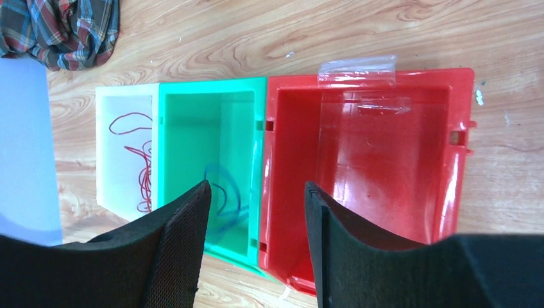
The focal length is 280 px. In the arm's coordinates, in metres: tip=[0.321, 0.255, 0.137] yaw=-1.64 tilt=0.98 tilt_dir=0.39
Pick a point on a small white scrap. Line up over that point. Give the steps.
Small white scrap: pixel (478, 99)
Spot straight below the gripper: (336, 170)
Gap right in the picture ~ 0.103 m
Gap up in the picture ~ 0.056 m
Picture right, in the arm's axes = (cos(yaw), sin(yaw)) = (cos(-1.64), sin(-1.64)) = (-0.069, -0.998)
Picture up, in the arm's axes = (-sin(yaw), cos(yaw)) = (0.998, -0.069)
Move = gap right * picture right + gap up * picture up = 0.103 * (-0.069, -0.998) + 0.056 * (0.998, -0.069) = (0.049, -0.107) m
Target = tip + move = (0.321, 0.255) + (0.049, -0.107) = (0.370, 0.148) m
Length of the move = sqrt(0.049**2 + (-0.107)**2) = 0.118 m
Lined up before the move (within 0.02 m)? 0.118 >= 0.02, so no
